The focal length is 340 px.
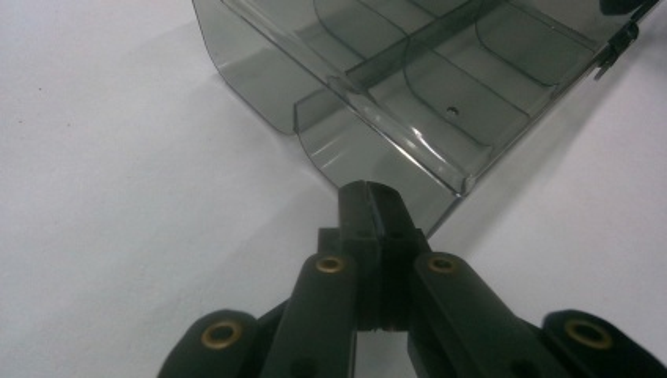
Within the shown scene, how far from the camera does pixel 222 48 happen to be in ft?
0.435

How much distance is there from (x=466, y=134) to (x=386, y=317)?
0.100m

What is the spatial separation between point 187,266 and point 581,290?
0.446ft

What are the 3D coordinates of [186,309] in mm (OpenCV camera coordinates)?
(-45, 37, 105)

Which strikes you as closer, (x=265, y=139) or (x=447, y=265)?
(x=447, y=265)

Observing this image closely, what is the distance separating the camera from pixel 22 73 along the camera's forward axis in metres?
0.146

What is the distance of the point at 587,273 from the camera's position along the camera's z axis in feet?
0.405

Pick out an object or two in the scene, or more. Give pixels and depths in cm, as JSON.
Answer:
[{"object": "box", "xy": [409, 87], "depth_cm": 15.8}]

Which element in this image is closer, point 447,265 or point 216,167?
point 447,265

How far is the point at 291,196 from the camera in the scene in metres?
0.128

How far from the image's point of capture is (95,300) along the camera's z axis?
104 mm

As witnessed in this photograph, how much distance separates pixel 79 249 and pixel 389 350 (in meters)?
0.105

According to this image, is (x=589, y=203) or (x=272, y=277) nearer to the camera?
(x=272, y=277)

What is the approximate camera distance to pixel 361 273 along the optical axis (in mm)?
75

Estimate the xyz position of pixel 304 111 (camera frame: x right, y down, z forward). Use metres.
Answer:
(-0.010, -0.026, 0.115)

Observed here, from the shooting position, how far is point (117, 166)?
0.127 m

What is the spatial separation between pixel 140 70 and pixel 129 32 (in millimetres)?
29

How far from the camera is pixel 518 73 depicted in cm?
17.4
